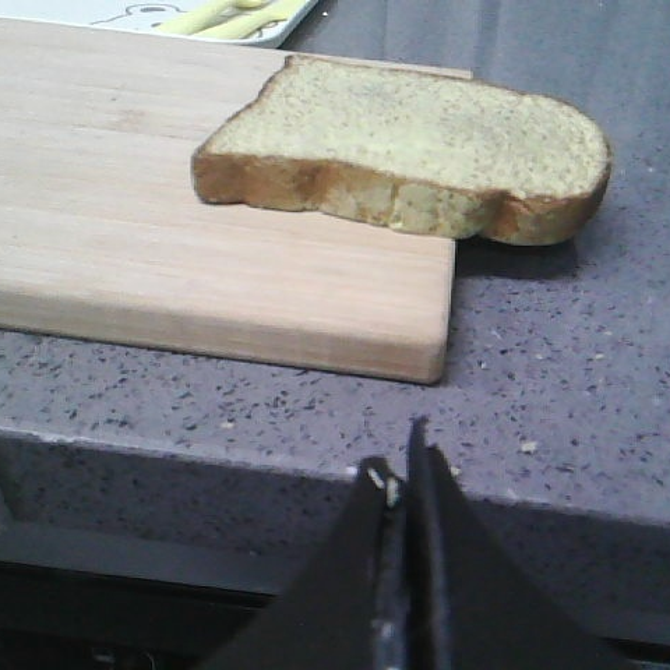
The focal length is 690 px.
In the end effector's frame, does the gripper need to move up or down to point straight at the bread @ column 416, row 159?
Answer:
Up
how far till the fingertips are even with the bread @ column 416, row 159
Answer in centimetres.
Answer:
15 cm
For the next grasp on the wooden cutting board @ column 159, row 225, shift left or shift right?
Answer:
Left
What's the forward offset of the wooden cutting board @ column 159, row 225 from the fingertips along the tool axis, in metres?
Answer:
0.13 m
